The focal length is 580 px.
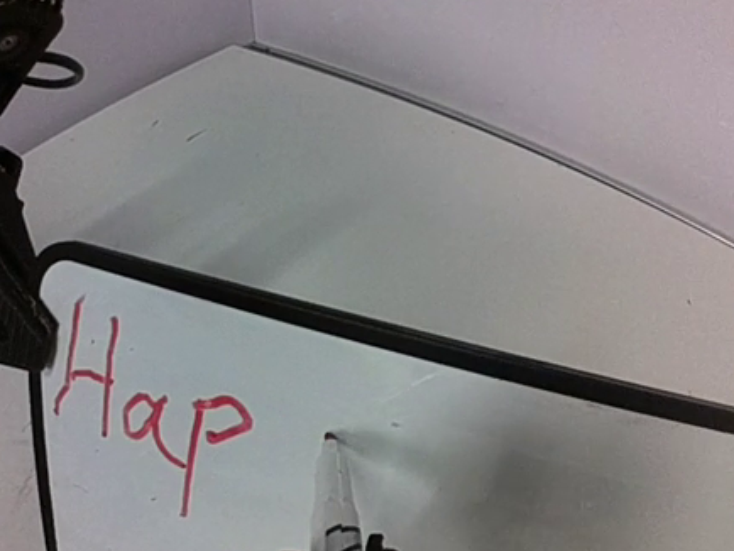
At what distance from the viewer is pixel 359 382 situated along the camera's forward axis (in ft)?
0.464

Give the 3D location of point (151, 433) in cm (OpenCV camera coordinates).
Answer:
(-6.5, 4.8, 16.4)

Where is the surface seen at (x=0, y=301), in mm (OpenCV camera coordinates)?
(-118, 8, 162)

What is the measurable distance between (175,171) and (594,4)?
42.5 centimetres

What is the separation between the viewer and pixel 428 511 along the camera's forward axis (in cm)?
14.2

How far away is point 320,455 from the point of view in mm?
145

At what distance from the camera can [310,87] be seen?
65.1 centimetres

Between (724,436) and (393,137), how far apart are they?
0.490 m

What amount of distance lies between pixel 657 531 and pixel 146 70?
0.727 m

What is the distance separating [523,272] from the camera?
1.431 ft

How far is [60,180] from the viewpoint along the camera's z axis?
526 millimetres

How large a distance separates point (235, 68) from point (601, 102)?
441 millimetres

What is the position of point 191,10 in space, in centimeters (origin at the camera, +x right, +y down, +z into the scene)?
(-22.3, -34.5, 68.0)

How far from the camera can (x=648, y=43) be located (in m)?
0.455

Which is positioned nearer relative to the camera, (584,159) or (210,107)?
(584,159)

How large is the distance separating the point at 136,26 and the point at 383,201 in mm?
400

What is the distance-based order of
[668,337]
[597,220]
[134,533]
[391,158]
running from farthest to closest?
[391,158] > [597,220] > [668,337] > [134,533]

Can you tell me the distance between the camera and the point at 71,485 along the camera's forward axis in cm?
18.1

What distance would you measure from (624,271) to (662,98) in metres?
0.176

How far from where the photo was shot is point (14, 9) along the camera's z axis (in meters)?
0.148

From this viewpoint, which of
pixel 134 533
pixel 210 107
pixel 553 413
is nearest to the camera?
pixel 553 413

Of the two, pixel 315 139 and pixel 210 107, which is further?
pixel 210 107

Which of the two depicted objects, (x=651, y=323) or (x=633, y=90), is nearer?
(x=651, y=323)
